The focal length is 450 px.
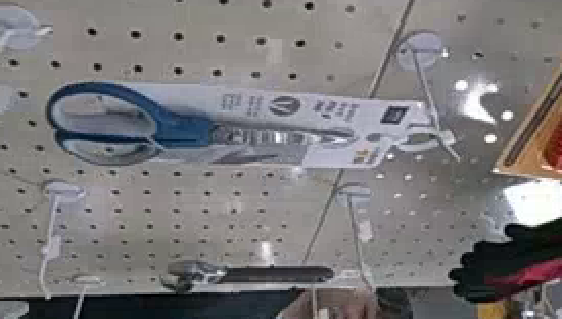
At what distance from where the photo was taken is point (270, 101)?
0.24 m

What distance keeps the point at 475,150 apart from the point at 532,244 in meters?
0.10

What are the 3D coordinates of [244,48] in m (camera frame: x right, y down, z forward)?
(-0.027, -0.080, 0.314)

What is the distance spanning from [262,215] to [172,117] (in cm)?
24.8

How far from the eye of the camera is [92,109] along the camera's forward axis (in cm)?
33.4

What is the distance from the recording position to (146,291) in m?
0.56

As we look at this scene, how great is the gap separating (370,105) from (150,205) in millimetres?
270

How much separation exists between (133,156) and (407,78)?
21.9cm

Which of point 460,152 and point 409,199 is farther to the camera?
point 409,199

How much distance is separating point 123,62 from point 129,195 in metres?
0.15

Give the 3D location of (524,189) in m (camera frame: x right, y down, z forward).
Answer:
(0.257, 0.031, 0.494)

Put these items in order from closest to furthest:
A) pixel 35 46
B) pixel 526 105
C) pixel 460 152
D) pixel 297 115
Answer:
pixel 297 115
pixel 35 46
pixel 526 105
pixel 460 152

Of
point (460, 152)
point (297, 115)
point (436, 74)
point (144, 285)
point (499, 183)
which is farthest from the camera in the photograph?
point (144, 285)

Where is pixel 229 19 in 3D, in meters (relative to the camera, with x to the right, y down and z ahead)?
(-0.035, -0.095, 0.296)

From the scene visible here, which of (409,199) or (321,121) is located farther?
(409,199)

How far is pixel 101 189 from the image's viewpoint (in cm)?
40.7

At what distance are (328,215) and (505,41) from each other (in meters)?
0.24

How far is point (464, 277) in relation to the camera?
418mm

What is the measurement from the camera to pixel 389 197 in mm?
474

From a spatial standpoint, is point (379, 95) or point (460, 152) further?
point (460, 152)

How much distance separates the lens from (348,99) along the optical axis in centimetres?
24.0

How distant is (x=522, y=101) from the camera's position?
1.283ft

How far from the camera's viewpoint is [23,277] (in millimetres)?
502
